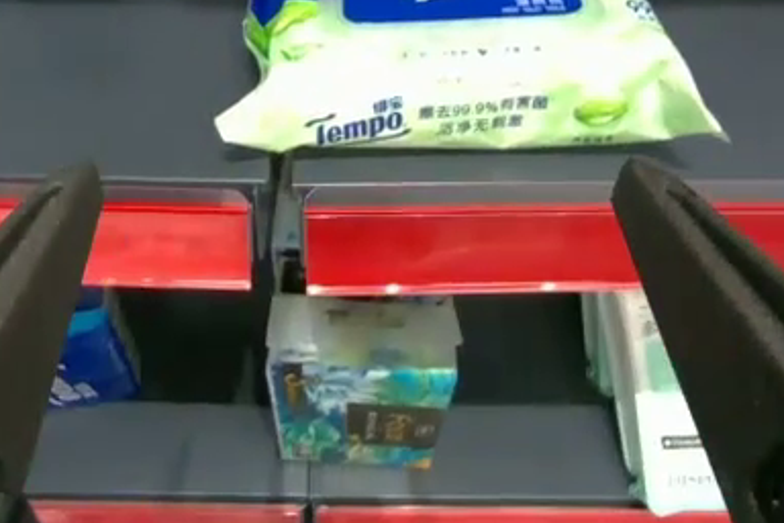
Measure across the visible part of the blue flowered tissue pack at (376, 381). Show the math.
True size ≈ 13.4 cm
Edges: (267, 380), (455, 383)
Apparent size = √((455 - 267)² + (383 - 380)²) = 188 px
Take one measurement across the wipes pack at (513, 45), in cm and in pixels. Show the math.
True size ≈ 17.6 cm
Edges: (249, 48), (669, 44)
Apparent size = √((669 - 249)² + (48 - 44)²) = 420 px
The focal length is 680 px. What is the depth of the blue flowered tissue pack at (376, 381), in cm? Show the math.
Distance = focal length · true size / apparent size = 680 · 13.4 / 188 = 48.5 cm
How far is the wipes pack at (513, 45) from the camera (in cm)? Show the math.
Distance = focal length · true size / apparent size = 680 · 17.6 / 420 = 28.5 cm
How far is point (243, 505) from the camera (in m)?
0.61
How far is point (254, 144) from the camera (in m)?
0.28
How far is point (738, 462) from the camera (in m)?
0.09
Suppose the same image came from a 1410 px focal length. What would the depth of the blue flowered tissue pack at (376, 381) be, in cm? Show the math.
Distance = focal length · true size / apparent size = 1410 · 13.4 / 188 = 100.5 cm
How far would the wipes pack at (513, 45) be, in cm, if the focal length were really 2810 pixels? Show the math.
Distance = focal length · true size / apparent size = 2810 · 17.6 / 420 = 117.8 cm
